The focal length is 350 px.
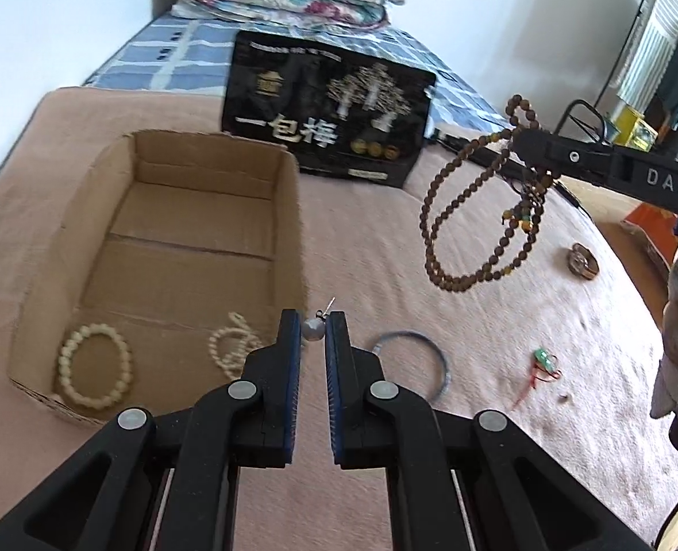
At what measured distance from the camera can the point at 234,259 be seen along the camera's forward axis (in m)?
0.293

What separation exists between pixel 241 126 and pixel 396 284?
23.0cm

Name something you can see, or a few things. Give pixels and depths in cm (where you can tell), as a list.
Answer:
- cream bead bracelet (96, 372)
- tiny bead (563, 399): 29.9 cm
- blue bangle (415, 357)
- cardboard box (91, 191): 22.7 cm
- small grey pearl earring (313, 327): 12.6 cm

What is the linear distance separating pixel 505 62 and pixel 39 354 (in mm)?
2169

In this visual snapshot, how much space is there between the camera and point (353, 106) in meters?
0.362

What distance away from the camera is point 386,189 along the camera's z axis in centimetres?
42.8

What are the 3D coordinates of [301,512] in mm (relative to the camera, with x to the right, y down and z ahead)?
(-20, 156, 193)

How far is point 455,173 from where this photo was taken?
0.506 metres

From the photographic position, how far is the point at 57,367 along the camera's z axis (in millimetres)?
181

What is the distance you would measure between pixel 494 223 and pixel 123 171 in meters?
0.456

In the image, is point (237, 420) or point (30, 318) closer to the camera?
point (237, 420)

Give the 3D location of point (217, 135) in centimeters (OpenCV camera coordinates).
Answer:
(-11.3, -13.0, 30.0)

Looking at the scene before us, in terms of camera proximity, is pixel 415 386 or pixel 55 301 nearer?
pixel 55 301

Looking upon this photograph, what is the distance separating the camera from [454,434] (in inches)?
2.70

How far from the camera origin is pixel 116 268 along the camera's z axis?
0.824ft

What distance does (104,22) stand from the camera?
45.6cm

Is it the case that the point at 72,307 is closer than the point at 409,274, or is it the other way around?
the point at 72,307

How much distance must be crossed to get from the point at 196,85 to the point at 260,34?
267 millimetres
